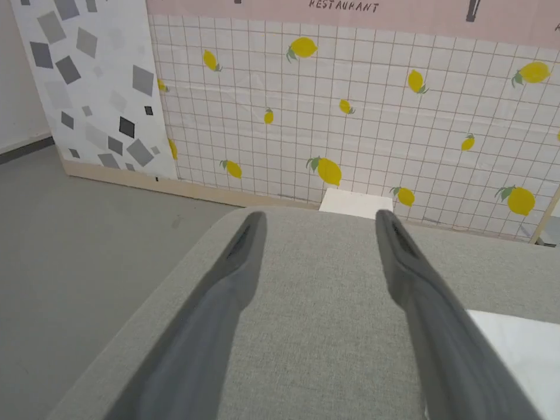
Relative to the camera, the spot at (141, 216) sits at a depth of 42.7 in.
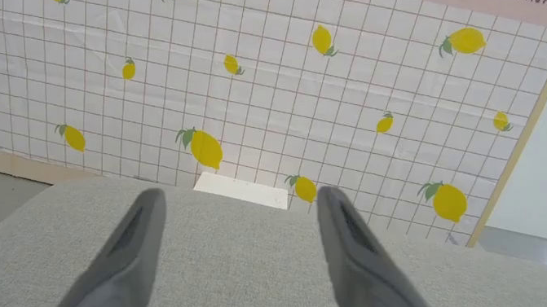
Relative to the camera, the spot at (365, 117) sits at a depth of 36.3 in.
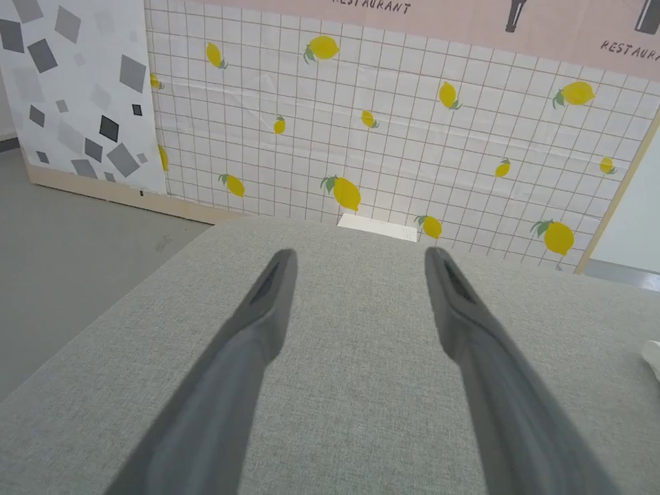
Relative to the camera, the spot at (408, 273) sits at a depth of 14.7 in.
